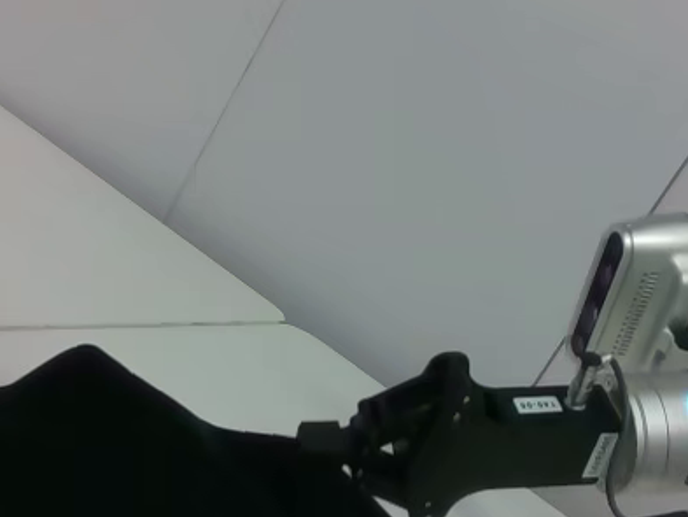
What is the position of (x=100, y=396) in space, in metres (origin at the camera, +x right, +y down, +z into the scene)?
(-0.116, 0.066, 0.503)

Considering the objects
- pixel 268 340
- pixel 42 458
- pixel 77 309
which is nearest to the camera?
pixel 42 458

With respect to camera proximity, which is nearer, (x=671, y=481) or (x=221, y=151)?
(x=671, y=481)

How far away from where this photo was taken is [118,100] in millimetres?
1016

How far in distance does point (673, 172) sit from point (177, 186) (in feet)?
1.431

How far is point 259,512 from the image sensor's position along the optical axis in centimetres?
49.2

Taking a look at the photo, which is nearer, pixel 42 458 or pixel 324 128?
pixel 42 458

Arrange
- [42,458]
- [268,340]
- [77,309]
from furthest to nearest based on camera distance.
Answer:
[268,340] > [77,309] > [42,458]

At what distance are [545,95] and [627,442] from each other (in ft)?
1.424

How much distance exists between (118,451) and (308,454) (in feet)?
0.314

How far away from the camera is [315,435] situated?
53.1 centimetres

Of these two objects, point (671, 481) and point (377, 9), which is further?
point (377, 9)

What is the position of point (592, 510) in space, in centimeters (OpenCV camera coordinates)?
(20.0, 20.4, 86.5)

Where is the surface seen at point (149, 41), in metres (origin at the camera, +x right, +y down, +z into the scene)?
(-0.182, -0.203, 1.004)

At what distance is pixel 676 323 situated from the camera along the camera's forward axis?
54.9cm

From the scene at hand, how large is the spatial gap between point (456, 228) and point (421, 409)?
0.420 meters

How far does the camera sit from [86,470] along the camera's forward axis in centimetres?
46.1

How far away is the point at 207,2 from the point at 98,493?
632mm

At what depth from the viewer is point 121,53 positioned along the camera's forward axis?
3.324 ft

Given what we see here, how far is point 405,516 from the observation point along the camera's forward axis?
64.7 cm

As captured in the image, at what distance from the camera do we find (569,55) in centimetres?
87.8

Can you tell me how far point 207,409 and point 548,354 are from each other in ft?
1.159

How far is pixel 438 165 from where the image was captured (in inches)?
36.01
